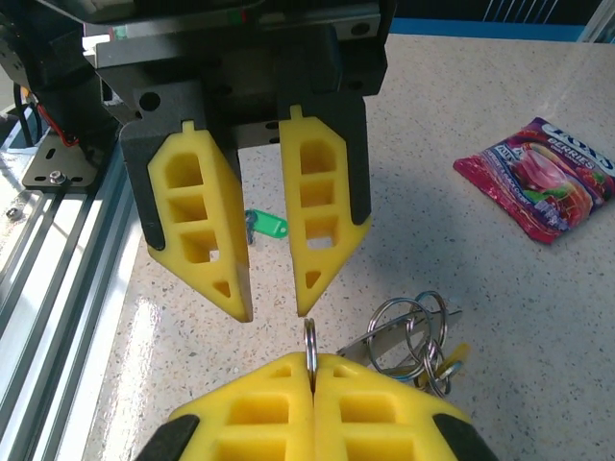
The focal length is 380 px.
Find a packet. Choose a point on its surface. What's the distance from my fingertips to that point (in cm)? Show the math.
Where the fingertips would meet: pixel (314, 374), depth ≈ 9.3 cm
Packet: pixel (543, 175), depth ≈ 38.5 cm
Forward = object depth - fingertip depth = 38.5 - 9.3 = 29.2 cm
Right of the fingertips ≈ 24.0 cm
Down from the fingertips ≈ -9.6 cm
Distance = √(forward² + right² + down²) = √(29.2² + 24.0² + (-9.6)²) = 39.0 cm
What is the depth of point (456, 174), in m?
0.42
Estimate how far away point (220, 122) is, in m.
0.13
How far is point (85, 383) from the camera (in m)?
0.27
